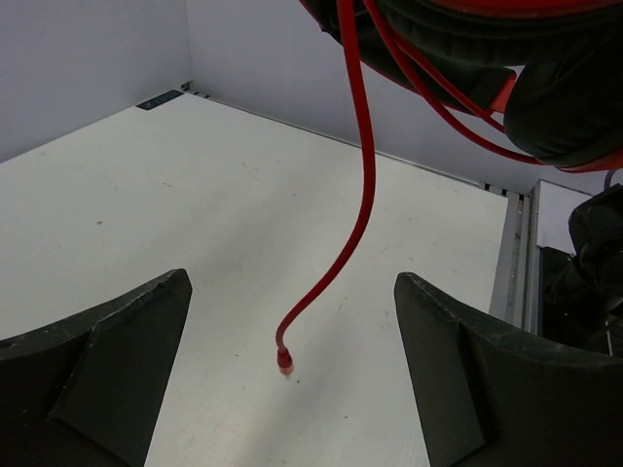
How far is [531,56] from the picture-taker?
0.319 ft

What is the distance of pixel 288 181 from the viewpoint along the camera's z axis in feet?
1.973

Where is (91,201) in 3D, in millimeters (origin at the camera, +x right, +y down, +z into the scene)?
(-292, -48, 519)

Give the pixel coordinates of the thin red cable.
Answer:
[368, 195]

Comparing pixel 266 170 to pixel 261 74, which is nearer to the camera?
pixel 266 170

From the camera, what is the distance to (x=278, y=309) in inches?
16.54

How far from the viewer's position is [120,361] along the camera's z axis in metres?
0.097

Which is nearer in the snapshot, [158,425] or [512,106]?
[512,106]

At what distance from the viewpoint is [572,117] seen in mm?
109

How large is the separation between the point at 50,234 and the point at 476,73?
491mm

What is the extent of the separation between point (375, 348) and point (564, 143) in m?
0.316

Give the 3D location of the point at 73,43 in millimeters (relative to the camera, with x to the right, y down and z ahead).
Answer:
(-366, -308, 599)

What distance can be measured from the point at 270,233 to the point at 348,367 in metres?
0.206

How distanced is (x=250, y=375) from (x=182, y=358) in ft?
0.224

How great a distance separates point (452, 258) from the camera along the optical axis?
0.507 metres

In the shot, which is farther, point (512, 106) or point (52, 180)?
point (52, 180)

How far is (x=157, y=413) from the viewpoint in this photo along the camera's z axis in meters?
0.123

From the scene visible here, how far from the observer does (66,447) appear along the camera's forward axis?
0.078m
